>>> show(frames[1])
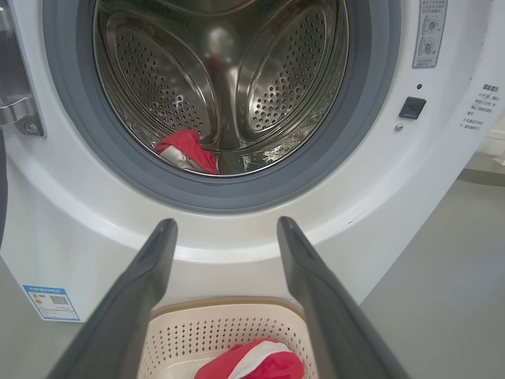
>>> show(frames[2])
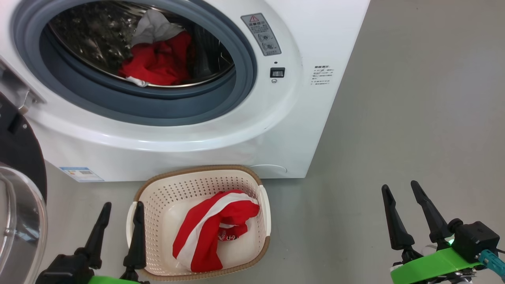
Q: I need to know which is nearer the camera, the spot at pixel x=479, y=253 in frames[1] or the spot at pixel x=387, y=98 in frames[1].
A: the spot at pixel x=387, y=98 in frames[1]
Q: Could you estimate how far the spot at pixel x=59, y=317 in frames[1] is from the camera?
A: 430 millimeters
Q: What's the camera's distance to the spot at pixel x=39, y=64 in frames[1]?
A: 196 millimeters
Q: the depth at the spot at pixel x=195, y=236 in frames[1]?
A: 357 millimeters
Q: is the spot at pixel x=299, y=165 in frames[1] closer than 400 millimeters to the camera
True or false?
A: true
